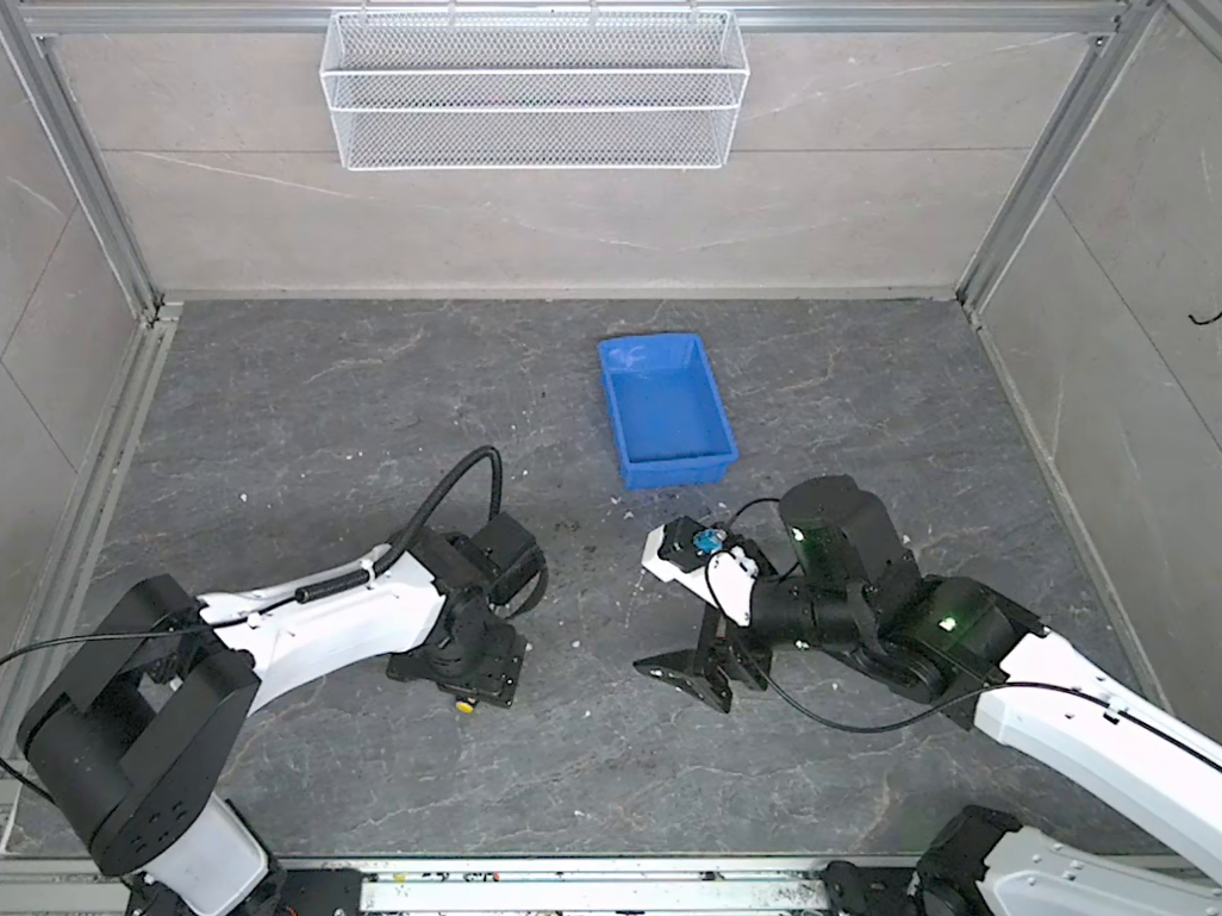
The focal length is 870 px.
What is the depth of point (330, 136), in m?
0.93
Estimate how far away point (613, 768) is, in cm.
83.3
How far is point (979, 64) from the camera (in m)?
1.01
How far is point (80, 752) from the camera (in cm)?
45.6
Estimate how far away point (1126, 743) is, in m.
0.48
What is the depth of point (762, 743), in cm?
84.9
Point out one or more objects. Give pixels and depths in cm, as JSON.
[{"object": "white wire mesh basket", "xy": [661, 95], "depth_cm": 90.5}]
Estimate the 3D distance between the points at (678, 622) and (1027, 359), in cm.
65.0
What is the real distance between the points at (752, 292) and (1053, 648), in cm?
79.2
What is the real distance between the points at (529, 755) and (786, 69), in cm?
79.8
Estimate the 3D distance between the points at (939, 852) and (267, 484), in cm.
76.5
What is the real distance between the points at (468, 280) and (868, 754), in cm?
77.5
